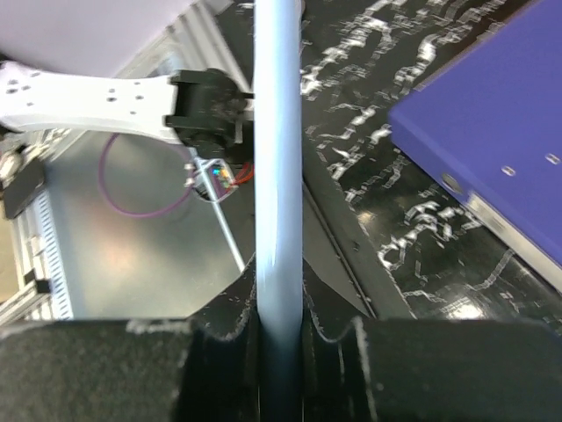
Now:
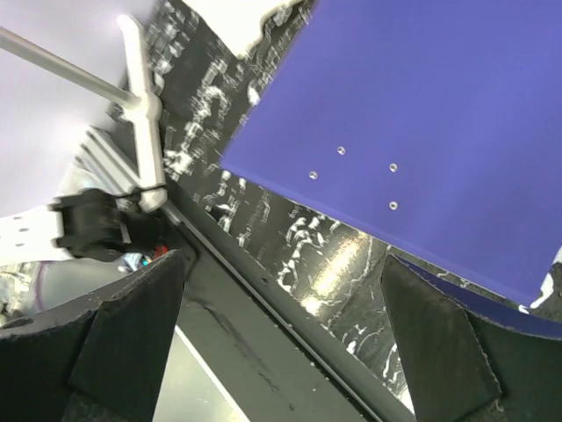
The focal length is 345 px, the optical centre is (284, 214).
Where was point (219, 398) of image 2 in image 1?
hidden
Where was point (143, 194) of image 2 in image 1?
[251, 100]
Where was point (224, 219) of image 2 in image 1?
[337, 166]
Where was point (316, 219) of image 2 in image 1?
[450, 210]
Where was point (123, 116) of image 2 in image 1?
[250, 4]
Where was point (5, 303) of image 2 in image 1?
[22, 145]
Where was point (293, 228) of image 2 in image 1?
[419, 208]
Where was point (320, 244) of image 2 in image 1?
[444, 237]
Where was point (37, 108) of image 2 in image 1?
out of view
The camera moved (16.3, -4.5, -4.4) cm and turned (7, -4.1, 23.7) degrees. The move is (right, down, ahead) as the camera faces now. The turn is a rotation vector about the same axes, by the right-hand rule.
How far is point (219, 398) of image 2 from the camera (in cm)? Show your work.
In image 1: hidden, so can't triangulate
Depth by eye ≈ 45.7 cm
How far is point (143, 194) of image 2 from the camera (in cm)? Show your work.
In image 1: (251, 100)
Lens distortion: small
Corrected for the turn = (251, 100) rotated by (-7, 4.1, -23.7) degrees = (243, 162)
Disparity in x = 243 - 143 = 100 px
Pixels from centre = 243 - 284 = -41 px
Depth = (focal length × move right - pixels from centre × move ahead) / disparity = (345 × 16.3 - (-41) × (-4.4)) / 100 = (5623.5 - 180.4) / 100 = 5443.1 / 100 = 54.4 cm
